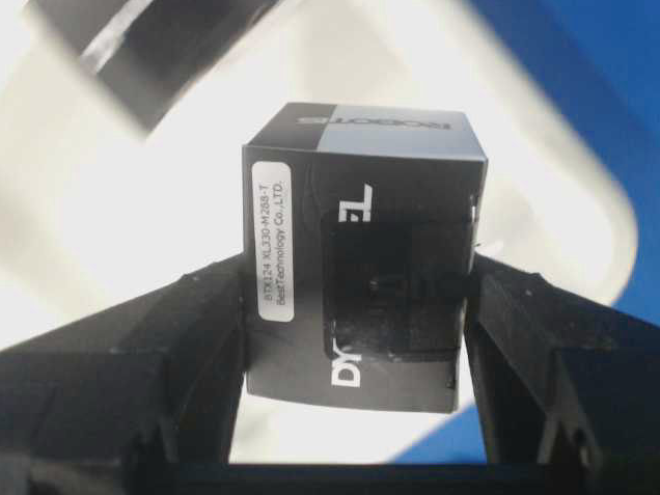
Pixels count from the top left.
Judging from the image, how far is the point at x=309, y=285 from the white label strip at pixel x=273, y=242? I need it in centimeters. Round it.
1 cm.
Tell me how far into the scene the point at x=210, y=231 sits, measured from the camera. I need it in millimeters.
267 mm.
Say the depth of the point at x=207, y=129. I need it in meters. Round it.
0.25 m.
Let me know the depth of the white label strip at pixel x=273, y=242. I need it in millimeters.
131 mm.
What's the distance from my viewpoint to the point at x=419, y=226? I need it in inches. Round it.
5 in.
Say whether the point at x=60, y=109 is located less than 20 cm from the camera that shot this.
No.
